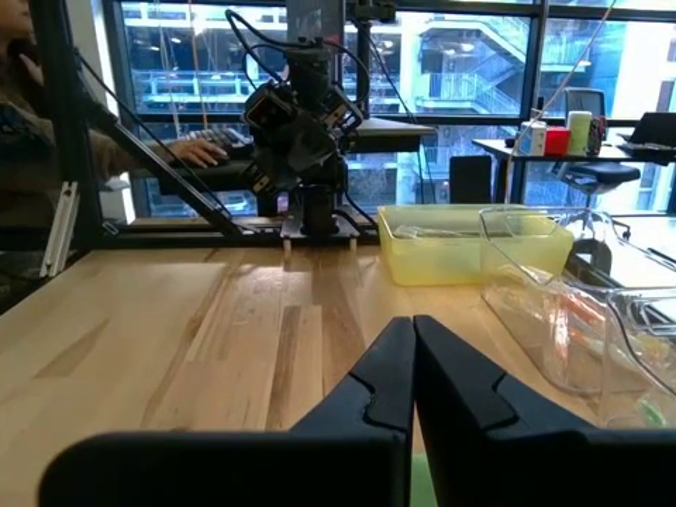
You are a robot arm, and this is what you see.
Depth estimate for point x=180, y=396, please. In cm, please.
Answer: Approx. 39.4 cm.
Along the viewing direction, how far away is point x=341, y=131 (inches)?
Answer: Approx. 22.9 in.
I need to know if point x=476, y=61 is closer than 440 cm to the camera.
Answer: Yep.
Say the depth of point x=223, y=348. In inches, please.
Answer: Approx. 18.3 in.
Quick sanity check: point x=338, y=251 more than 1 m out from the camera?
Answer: Nope.
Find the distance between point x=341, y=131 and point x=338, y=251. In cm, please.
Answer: Approx. 21.2 cm.
